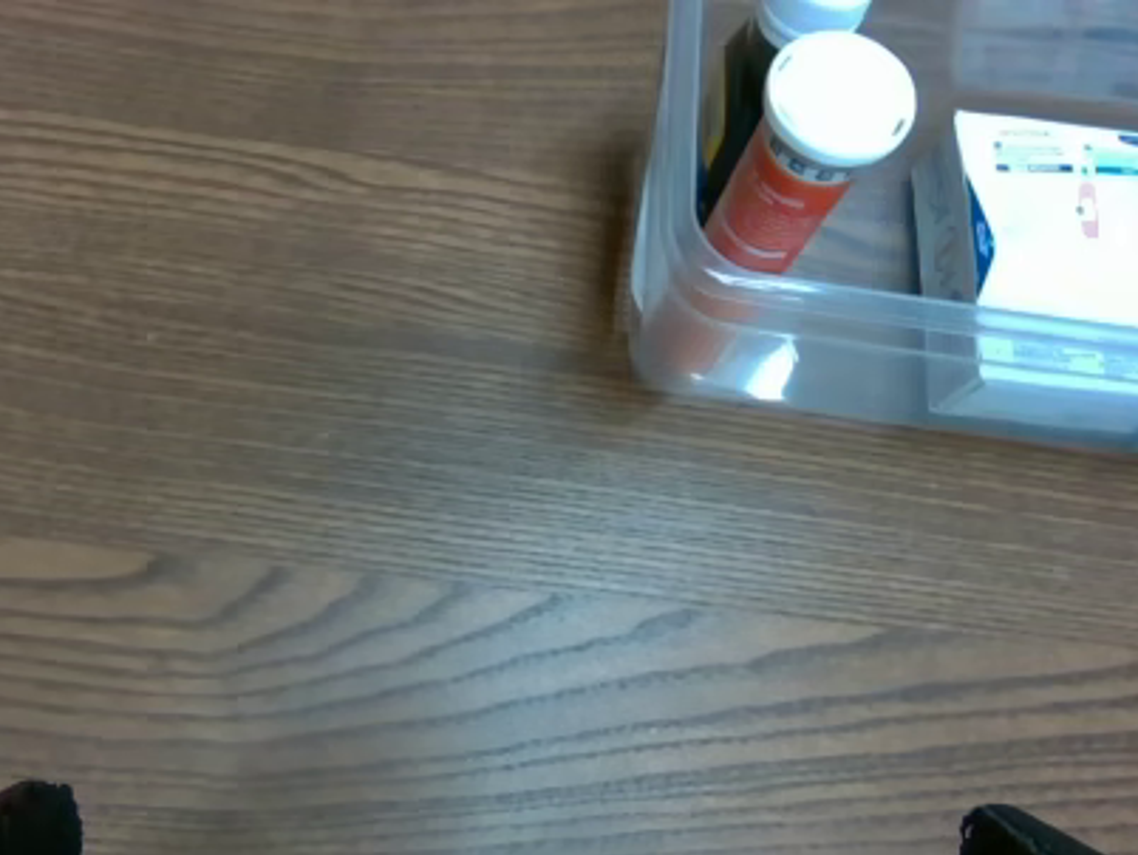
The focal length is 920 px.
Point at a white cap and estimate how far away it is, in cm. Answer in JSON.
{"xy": [839, 80], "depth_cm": 20.6}
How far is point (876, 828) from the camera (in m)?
0.305
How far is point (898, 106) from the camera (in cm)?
20.6
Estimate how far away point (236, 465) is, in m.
0.313
